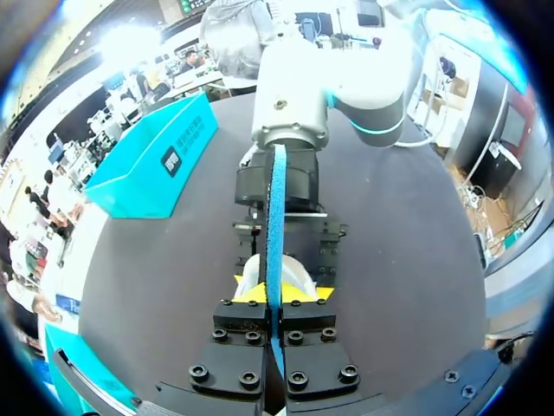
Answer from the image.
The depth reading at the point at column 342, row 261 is 24.4 centimetres.
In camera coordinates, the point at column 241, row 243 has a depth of 22.1 centimetres.
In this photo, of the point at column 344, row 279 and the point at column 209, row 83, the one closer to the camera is the point at column 344, row 279.
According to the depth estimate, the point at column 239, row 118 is 55.4 centimetres from the camera.
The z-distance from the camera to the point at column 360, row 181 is 31.7 centimetres.
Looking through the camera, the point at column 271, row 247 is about 8.8 centimetres away.
